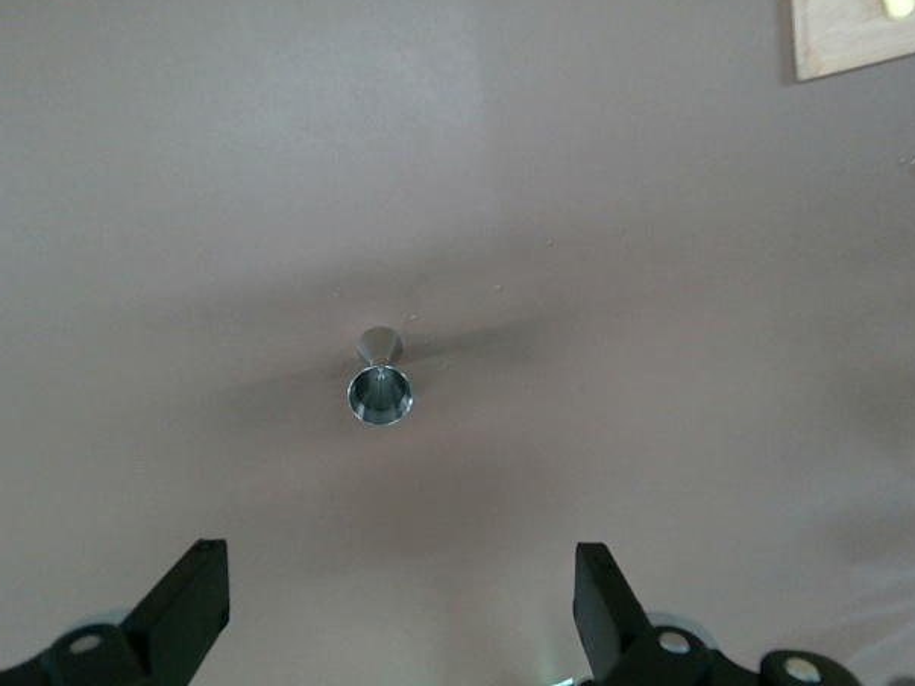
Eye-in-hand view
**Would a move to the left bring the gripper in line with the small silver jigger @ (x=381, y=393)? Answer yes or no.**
yes

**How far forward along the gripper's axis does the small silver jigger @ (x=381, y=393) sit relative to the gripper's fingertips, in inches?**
14.2 inches

